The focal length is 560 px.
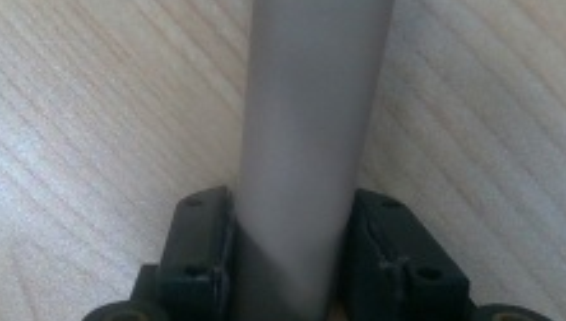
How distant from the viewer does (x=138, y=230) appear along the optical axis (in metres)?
0.110

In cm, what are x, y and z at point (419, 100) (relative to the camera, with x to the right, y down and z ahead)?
(2.7, -1.2, 11.5)

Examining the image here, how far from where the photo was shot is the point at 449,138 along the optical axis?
0.377 ft

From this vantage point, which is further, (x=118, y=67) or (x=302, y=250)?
(x=118, y=67)

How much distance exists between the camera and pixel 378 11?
7.5cm

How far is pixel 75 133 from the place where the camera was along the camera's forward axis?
110 mm

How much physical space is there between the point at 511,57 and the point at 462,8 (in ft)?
0.045

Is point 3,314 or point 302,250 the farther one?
point 3,314

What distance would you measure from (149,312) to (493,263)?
0.074 m

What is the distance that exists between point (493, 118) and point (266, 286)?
0.205 feet

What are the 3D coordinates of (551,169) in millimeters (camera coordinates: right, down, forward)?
(53, 2, 116)

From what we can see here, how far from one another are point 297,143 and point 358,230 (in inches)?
0.74

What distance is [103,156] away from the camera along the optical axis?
0.362 ft

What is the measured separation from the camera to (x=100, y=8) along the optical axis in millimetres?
113

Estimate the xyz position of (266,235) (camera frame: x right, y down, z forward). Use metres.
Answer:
(-0.003, 0.011, 0.079)

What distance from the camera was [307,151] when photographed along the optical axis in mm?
76

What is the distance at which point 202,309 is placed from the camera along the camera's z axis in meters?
0.071

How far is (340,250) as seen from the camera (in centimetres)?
8.5

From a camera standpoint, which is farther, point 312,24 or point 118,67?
point 118,67

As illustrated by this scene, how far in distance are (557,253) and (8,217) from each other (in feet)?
0.364
